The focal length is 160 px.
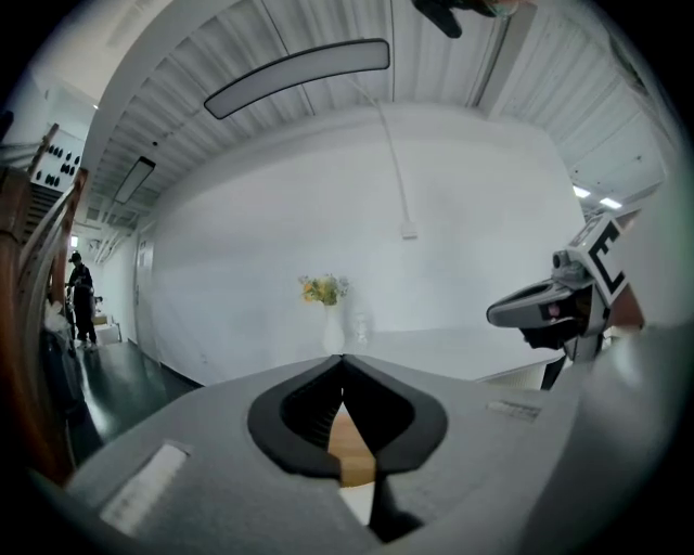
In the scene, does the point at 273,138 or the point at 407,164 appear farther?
the point at 273,138

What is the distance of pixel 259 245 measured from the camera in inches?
44.01

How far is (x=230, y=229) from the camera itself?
3.903 ft

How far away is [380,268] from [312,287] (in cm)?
47.0

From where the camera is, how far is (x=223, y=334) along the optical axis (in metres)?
1.128

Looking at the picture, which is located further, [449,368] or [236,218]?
[236,218]

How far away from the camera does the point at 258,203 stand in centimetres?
115.8

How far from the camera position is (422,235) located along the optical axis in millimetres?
928

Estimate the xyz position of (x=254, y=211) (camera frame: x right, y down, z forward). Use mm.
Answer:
(-708, -505, 1157)

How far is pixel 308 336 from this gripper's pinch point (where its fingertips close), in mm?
979

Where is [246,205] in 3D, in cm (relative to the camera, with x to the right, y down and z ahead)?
(-80.2, -58.1, 117.9)

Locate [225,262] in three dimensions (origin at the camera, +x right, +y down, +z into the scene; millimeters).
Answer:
(-974, -105, 1172)

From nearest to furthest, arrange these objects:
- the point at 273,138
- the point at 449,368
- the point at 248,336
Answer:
the point at 449,368 → the point at 248,336 → the point at 273,138

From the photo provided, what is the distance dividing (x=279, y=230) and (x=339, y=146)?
801mm

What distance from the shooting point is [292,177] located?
112.3 cm

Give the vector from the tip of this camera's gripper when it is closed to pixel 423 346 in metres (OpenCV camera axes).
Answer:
(0.418, 0.327, 0.680)

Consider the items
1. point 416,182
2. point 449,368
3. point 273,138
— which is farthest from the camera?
point 273,138

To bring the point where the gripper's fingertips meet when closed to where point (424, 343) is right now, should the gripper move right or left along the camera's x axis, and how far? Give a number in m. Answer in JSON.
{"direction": "right", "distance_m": 0.433}

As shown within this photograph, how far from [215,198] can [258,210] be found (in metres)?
0.647

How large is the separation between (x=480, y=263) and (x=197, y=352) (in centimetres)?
242.9

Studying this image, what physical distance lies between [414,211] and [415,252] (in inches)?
10.31

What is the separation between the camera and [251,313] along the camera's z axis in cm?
108.9

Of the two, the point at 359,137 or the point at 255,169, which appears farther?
the point at 255,169

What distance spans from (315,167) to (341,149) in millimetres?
251

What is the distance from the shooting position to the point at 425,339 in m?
0.826

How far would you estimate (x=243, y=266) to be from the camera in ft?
3.716

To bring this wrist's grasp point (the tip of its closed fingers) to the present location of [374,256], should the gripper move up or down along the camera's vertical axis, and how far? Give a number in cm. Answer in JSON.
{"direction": "up", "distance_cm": 16.9}
